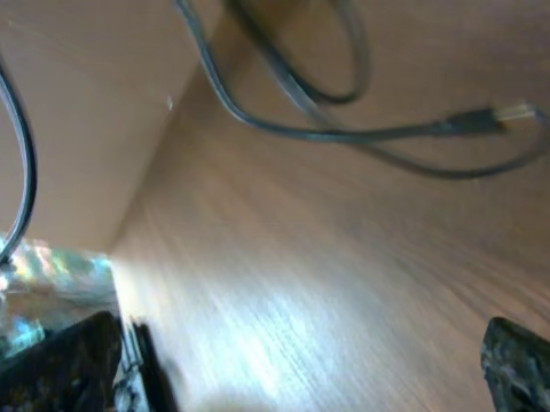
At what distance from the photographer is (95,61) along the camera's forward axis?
2.546ft

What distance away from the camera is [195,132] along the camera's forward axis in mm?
722

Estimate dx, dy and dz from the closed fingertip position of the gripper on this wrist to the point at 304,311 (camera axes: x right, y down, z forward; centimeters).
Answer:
(2.2, 6.6, 25.7)

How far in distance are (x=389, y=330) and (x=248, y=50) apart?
54.3cm

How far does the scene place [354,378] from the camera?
286mm

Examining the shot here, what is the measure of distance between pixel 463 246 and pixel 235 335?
10.73 inches

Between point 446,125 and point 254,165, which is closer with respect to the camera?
point 446,125

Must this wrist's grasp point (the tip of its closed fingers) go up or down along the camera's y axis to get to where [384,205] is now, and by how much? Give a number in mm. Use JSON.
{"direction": "up", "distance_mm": 35}

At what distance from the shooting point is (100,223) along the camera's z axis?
90.2 cm

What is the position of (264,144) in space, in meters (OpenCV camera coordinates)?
(-0.013, -0.083, 0.508)

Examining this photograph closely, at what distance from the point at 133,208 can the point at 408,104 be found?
70.7cm

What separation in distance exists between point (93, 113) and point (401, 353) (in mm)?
784

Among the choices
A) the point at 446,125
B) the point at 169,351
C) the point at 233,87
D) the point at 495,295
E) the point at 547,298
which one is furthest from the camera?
the point at 233,87

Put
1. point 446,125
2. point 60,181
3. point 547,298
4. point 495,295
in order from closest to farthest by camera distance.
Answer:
1. point 547,298
2. point 495,295
3. point 446,125
4. point 60,181

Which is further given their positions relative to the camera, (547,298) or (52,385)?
(547,298)

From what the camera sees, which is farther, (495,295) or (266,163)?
(266,163)

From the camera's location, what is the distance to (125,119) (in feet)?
2.757

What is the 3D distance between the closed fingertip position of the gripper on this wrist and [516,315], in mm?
183

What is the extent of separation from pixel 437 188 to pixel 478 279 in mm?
78

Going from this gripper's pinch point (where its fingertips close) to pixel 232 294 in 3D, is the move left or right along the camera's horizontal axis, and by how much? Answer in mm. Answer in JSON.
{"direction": "left", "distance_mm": 58}

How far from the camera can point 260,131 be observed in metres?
0.527

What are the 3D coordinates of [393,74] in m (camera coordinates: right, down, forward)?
(0.116, -0.128, 0.355)

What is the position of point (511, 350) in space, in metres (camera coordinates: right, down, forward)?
(0.052, 0.032, 0.078)

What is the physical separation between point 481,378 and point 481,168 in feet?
0.458

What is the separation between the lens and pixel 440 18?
33.0cm

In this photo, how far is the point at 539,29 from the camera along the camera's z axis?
0.253 metres

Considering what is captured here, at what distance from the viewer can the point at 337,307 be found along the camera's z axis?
0.322 meters
